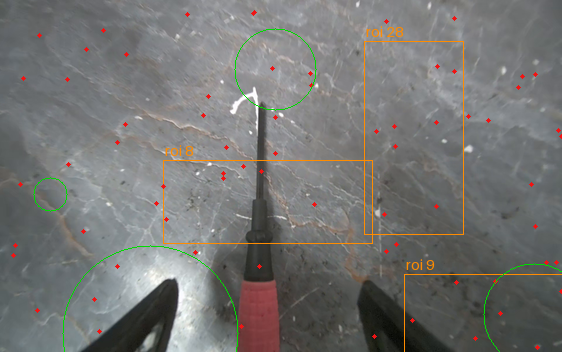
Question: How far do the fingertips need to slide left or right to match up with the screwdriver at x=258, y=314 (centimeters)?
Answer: left by 0.5 cm

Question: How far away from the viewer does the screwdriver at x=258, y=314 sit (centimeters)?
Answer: 9.8 cm

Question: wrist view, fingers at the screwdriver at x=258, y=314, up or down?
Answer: down

